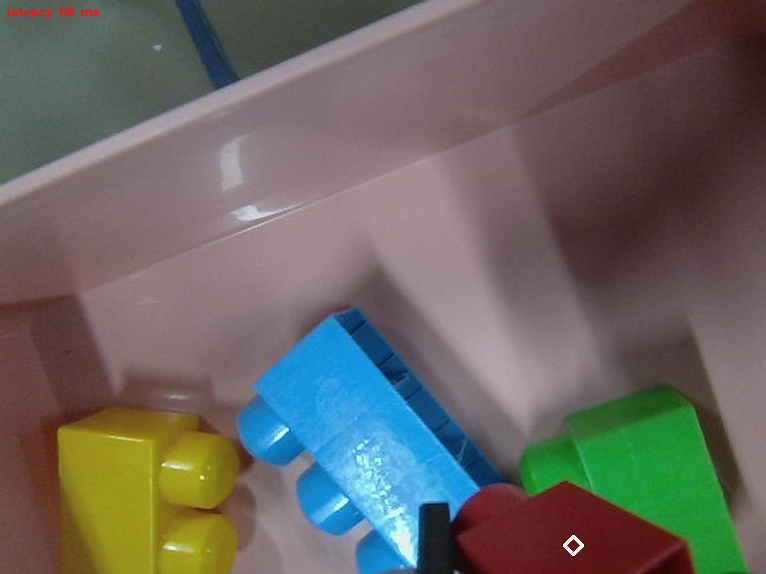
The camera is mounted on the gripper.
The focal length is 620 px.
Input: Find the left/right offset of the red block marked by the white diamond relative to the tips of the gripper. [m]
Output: Right: 0.017 meters
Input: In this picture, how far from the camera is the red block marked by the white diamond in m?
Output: 0.124 meters
